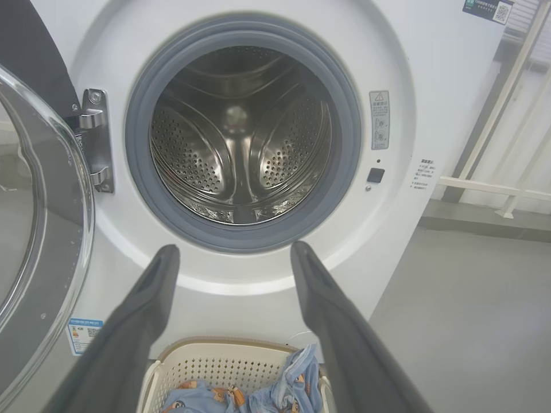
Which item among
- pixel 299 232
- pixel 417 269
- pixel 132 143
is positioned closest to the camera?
pixel 132 143

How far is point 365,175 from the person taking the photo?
43.5cm

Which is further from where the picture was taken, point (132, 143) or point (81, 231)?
point (132, 143)

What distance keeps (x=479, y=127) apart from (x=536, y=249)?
61.7cm

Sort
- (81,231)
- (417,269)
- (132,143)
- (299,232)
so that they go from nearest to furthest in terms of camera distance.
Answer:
(81,231) → (132,143) → (299,232) → (417,269)

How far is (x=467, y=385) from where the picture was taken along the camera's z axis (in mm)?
684

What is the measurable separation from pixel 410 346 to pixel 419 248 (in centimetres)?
55.3

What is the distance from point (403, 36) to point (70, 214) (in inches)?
15.67

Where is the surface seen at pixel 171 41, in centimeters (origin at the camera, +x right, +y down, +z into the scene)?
(-11.9, -19.0, 30.6)

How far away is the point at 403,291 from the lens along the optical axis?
37.71 inches

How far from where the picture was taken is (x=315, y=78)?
37.0 centimetres

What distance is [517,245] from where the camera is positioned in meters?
1.375

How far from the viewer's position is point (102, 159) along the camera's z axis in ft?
1.118

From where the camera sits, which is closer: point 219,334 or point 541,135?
point 219,334

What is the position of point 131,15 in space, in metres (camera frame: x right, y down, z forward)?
(-0.155, -0.208, 0.281)

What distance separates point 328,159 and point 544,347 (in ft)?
2.969

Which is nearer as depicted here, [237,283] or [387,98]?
[387,98]

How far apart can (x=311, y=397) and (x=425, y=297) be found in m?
0.649

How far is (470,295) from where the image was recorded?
0.995 meters

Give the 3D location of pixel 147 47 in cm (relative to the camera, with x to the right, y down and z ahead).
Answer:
(-14.4, -18.1, 30.0)

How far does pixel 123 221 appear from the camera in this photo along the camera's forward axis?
401 mm

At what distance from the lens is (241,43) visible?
318 mm

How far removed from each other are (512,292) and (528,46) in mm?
908
